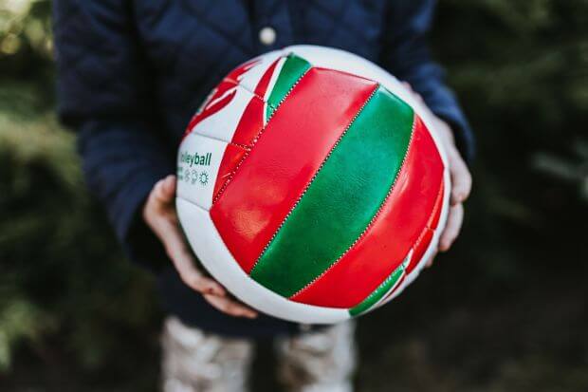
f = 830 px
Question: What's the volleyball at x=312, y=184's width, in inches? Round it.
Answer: 8 in

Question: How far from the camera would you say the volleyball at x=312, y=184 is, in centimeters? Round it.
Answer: 61 cm

